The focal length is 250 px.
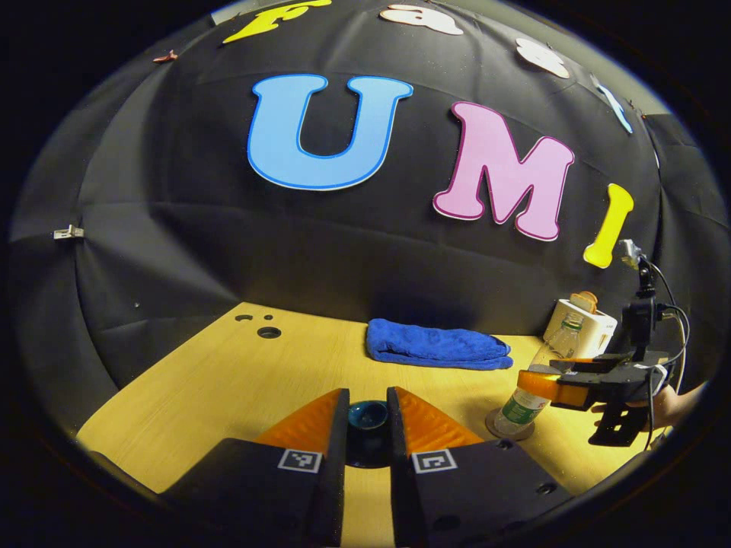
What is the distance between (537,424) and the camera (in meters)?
0.26

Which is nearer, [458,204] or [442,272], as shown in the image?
[458,204]

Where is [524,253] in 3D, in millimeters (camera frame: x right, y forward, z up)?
(381, 496, 60)

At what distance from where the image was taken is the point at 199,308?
1.784ft

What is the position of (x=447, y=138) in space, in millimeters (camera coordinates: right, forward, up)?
(165, 402, 313)

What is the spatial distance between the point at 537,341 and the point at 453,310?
14.09 inches

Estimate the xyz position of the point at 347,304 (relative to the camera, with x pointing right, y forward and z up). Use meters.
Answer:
(-0.043, 0.573, -0.081)

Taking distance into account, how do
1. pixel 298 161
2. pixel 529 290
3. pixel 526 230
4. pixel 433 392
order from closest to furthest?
pixel 433 392 < pixel 298 161 < pixel 526 230 < pixel 529 290

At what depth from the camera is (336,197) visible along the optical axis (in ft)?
1.50

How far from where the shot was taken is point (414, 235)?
1.607 feet

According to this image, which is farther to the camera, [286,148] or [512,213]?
[512,213]

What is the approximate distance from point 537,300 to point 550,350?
410mm

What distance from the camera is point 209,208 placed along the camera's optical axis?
0.45 m

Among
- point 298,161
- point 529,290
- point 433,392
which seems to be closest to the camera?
point 433,392

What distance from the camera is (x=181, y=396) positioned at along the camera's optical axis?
0.24 meters

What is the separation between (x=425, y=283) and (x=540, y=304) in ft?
1.22

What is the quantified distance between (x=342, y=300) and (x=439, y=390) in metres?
0.32

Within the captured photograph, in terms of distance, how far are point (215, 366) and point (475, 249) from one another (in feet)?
1.92

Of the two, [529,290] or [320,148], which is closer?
[320,148]

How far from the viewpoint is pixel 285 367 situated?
392mm

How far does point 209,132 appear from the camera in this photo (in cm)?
37.6

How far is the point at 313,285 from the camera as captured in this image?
1.810ft

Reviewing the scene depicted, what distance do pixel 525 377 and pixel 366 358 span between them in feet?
1.03
